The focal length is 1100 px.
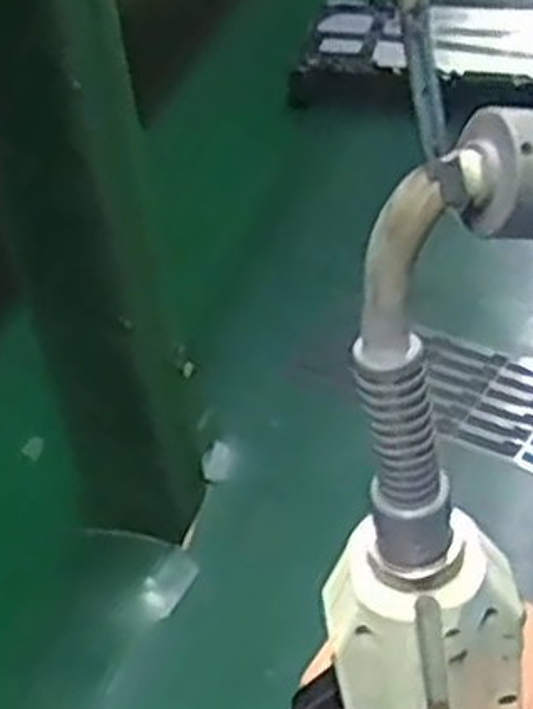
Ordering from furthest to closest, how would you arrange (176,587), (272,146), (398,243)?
(272,146), (176,587), (398,243)

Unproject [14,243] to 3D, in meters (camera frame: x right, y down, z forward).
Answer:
(-0.091, -0.040, 0.419)

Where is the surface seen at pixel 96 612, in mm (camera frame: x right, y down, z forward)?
(-74, 114, 489)

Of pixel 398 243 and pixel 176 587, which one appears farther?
pixel 176 587

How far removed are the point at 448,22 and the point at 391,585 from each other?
2.699 ft

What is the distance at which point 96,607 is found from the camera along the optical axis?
0.49 meters

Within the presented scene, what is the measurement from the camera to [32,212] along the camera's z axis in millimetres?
402

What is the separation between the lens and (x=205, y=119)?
3.045ft

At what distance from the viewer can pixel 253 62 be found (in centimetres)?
89.4

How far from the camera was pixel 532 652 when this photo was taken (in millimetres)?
280

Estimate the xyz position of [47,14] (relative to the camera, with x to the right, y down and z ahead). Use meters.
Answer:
(-0.067, -0.106, 0.360)

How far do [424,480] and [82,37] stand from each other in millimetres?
233

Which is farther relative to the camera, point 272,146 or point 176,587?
point 272,146

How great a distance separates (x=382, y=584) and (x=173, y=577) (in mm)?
301

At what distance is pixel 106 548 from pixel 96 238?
0.572ft

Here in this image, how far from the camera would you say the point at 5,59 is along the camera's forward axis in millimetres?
374

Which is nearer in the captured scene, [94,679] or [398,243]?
[398,243]

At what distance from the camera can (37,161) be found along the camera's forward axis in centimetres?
39.2

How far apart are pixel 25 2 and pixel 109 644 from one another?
0.856ft

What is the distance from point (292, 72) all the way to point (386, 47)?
78 mm

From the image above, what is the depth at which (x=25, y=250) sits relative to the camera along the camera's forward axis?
1.362 feet

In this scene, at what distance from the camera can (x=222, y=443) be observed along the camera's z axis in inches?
22.53

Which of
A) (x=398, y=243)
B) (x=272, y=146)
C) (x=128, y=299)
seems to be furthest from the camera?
(x=272, y=146)
